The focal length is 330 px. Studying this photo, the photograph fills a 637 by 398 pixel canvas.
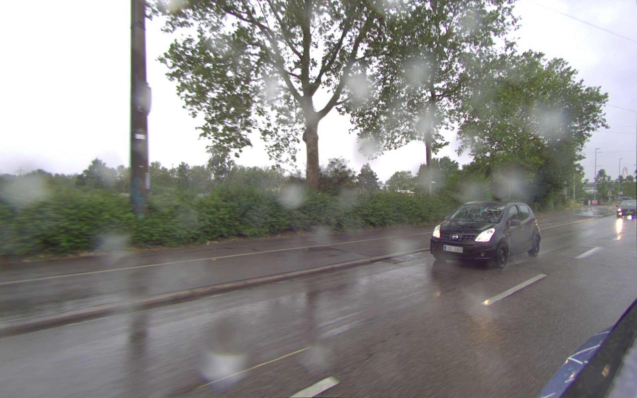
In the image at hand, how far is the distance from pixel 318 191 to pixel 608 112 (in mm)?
29742

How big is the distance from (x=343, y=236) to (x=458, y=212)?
163 inches

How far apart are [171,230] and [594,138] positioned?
3678cm

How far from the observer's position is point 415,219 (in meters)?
16.6

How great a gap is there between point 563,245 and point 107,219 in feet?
43.4

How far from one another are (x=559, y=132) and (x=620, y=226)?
1396 centimetres

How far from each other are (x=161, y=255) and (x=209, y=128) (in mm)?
5121

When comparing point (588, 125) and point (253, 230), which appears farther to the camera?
point (588, 125)

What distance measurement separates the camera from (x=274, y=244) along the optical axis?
9.64 m

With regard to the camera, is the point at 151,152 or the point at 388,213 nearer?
the point at 151,152

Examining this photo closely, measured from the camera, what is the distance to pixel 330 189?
13.8 m

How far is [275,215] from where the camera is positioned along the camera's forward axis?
1126 centimetres

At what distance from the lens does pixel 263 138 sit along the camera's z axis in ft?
57.1

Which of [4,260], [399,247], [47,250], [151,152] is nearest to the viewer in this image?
[4,260]

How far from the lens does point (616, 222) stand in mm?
20849

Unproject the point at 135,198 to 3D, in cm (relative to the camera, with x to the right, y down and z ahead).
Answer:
(-478, 9, 881)

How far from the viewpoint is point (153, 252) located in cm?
811

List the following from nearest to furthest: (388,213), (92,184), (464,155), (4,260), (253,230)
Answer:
1. (4,260)
2. (92,184)
3. (253,230)
4. (388,213)
5. (464,155)

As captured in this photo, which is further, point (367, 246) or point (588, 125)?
point (588, 125)

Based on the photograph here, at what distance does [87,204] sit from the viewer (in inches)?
316

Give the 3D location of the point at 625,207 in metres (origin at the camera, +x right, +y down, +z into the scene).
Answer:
(27.00, 1.01, 28.54)

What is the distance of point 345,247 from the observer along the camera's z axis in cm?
939

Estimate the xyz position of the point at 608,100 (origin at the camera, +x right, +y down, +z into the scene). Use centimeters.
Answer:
(2513, -777, 2808)
